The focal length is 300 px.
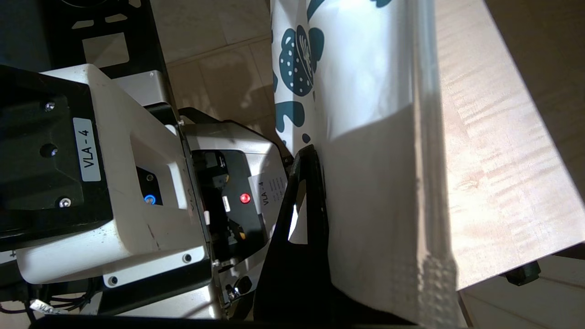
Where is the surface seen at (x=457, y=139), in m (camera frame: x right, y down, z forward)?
(0.163, -0.024, 0.290)

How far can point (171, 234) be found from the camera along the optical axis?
0.278 metres

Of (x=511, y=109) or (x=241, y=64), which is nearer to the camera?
(x=511, y=109)

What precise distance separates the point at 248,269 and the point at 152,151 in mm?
520

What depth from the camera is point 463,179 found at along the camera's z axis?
282mm

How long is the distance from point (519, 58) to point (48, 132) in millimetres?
415

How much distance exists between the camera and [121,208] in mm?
191

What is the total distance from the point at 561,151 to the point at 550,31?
0.133 m

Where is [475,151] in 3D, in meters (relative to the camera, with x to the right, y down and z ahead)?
(0.181, -0.012, 0.288)

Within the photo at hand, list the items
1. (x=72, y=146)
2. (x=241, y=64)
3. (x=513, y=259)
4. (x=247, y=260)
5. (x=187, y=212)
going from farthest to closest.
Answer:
(x=241, y=64) > (x=247, y=260) > (x=187, y=212) > (x=513, y=259) > (x=72, y=146)

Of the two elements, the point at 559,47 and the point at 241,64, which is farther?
the point at 241,64

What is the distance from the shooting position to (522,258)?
0.889ft

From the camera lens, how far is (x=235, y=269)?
74.1cm

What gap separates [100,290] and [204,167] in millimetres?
472

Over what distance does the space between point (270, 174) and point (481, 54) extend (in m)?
0.570

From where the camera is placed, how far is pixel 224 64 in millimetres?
1136

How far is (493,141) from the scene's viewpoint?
290mm

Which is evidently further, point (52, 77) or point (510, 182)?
point (510, 182)

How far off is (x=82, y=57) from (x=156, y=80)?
11.9cm

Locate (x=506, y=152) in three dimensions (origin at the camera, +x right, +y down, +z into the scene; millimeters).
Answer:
(212, -10, 289)

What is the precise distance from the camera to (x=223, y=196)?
0.793 meters

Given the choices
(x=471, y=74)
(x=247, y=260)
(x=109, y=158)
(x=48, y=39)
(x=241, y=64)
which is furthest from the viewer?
(x=241, y=64)

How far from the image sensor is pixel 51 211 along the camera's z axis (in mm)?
153
